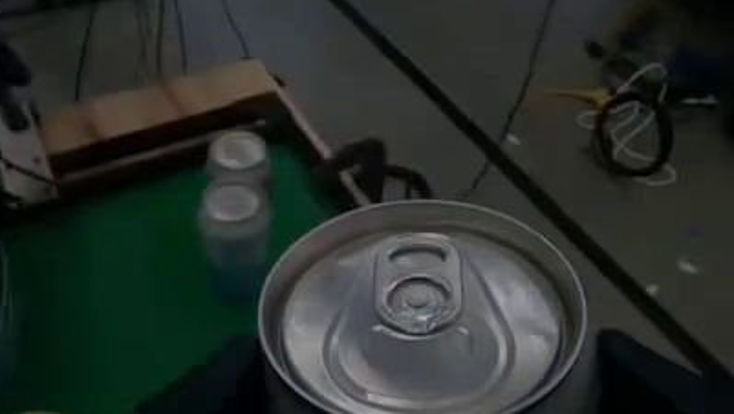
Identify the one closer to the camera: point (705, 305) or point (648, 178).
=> Point (705, 305).
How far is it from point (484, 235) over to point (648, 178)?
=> 2.35 meters.
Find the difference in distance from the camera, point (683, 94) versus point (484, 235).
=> 2.46 meters.
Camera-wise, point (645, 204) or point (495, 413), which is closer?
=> Point (495, 413).
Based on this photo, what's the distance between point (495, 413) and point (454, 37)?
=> 2.93 meters.
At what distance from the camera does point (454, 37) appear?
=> 2.87 meters.
